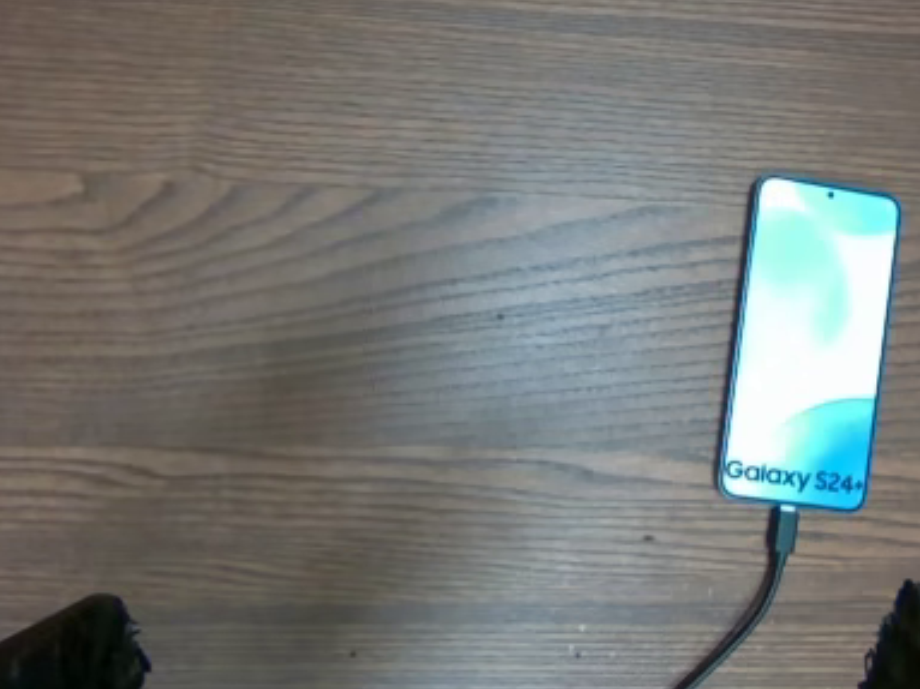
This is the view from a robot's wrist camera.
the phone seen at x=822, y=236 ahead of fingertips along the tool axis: 30.2 cm
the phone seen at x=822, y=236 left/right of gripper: right
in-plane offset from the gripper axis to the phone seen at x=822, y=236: 14.9 cm to the right, 3.9 cm down
